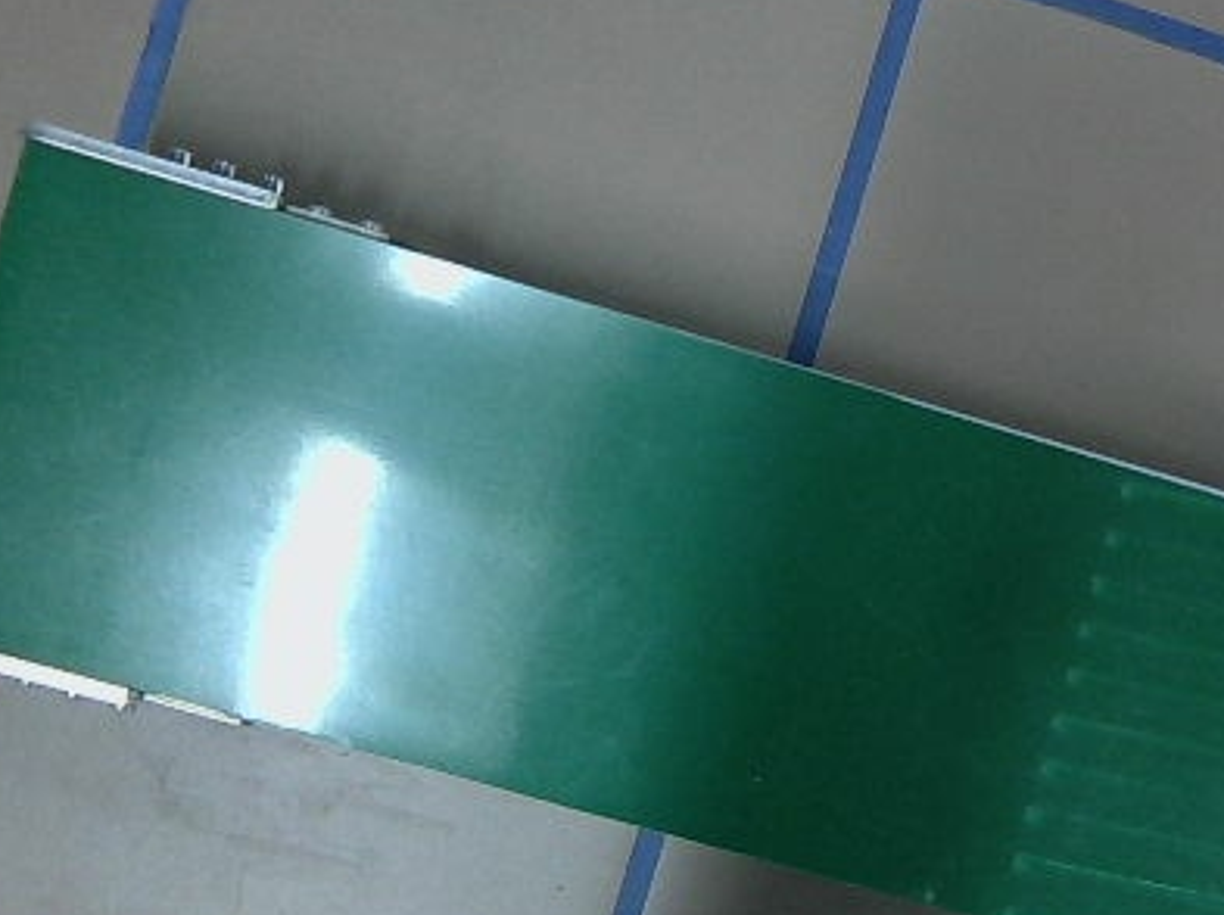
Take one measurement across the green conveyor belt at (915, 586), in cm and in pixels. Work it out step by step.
Real size ≈ 14.4 cm
Edges: (839, 874), (960, 417)
Apparent size = √((960 − 839)² + (874 − 417)²) = 473 px
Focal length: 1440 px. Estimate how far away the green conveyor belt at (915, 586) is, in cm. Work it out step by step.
Distance = focal length × real size ÷ apparent size = 1440 × 14.4 ÷ 473 = 43.8 cm
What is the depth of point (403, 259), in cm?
42.8
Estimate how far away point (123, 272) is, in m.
0.42
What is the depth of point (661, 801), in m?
0.43
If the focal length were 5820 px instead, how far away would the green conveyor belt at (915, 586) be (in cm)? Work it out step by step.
Distance = focal length × real size ÷ apparent size = 5820 × 14.4 ÷ 473 = 177.2 cm
